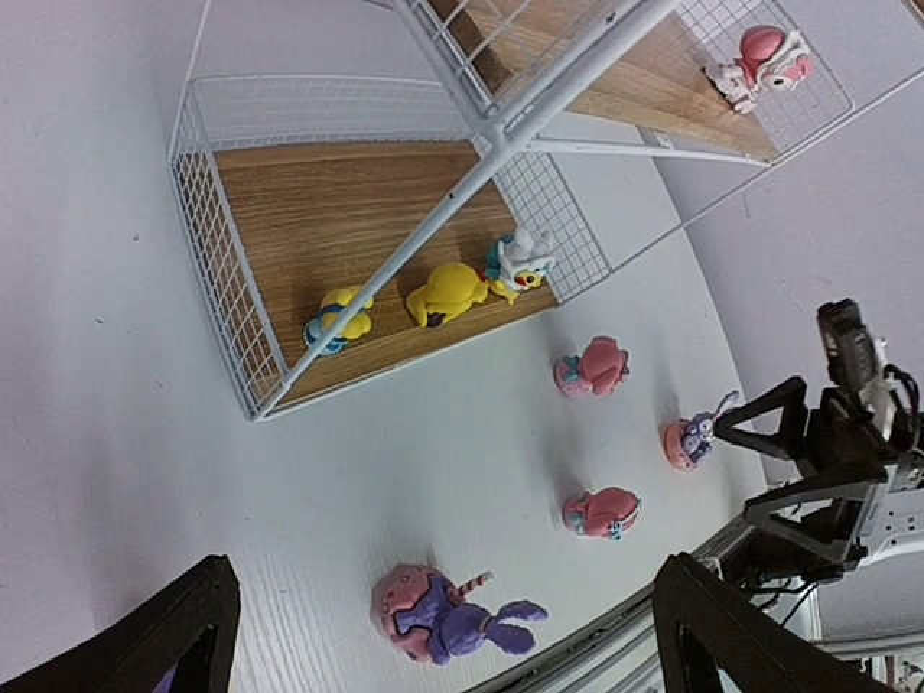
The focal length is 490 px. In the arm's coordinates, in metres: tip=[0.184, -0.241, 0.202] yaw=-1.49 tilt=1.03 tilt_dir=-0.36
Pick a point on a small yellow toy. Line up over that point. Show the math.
Small yellow toy: at (454, 288)
Spot straight below the gripper: (241, 559)
Gap right in the image: about 0.099 m
Gap up in the image: about 0.176 m
Image right, in the arm's axes = (cos(yaw), sin(yaw)) = (cos(-1.49), sin(-1.49)) = (0.081, -0.997)
Image up, in the arm's axes = (-sin(yaw), cos(yaw)) = (0.997, 0.081)
Move = gap right * image right + gap up * image up = 0.099 * (0.081, -0.997) + 0.176 * (0.997, 0.081) = (0.183, -0.084) m
Goal = tip + move = (0.184, -0.241) + (0.183, -0.084) = (0.367, -0.325) m
Distance to move = sqrt(0.183^2 + (-0.084)^2) = 0.201 m
Lined up to begin with (within 0.02 m)? 0.201 >= 0.02, so no
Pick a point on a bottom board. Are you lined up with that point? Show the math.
Bottom board: at (322, 210)
Spot straight below the gripper: (241, 559)
Gap right in the image: about 0.019 m
Gap up in the image: about 0.241 m
Image right, in the arm's axes = (cos(yaw), sin(yaw)) = (cos(-1.49), sin(-1.49)) = (0.081, -0.997)
Image up, in the arm's axes = (-sin(yaw), cos(yaw)) = (0.997, 0.081)
Move = gap right * image right + gap up * image up = 0.019 * (0.081, -0.997) + 0.241 * (0.997, 0.081) = (0.242, 0.001) m
Goal = tip + move = (0.184, -0.241) + (0.242, 0.001) = (0.426, -0.240) m
Distance to move = sqrt(0.242^2 + 0.001^2) = 0.242 m
Lined up (within 0.02 m)? 0.242 >= 0.02, so no
